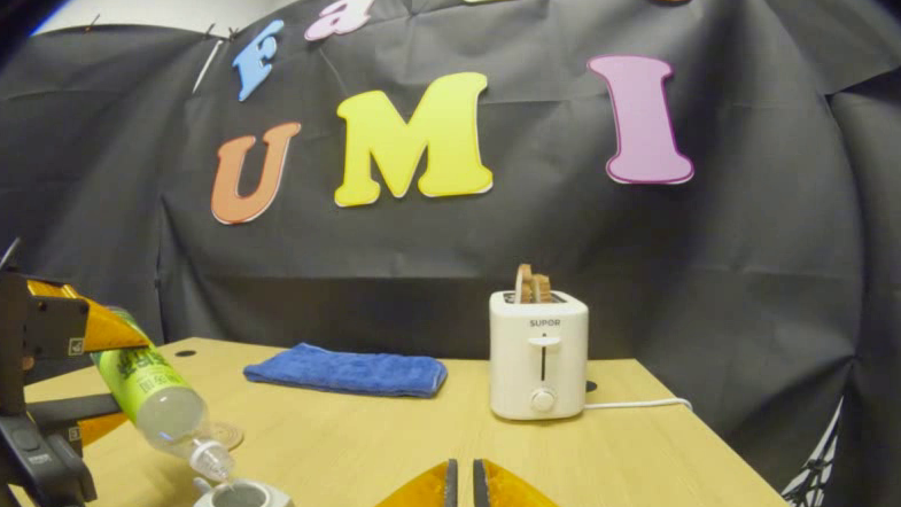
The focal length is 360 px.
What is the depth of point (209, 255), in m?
0.797
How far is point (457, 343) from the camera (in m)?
0.680
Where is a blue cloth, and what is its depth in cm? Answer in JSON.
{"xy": [372, 374], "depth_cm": 56.0}
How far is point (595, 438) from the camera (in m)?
0.379
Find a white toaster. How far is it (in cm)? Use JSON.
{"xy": [541, 330], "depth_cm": 41.7}
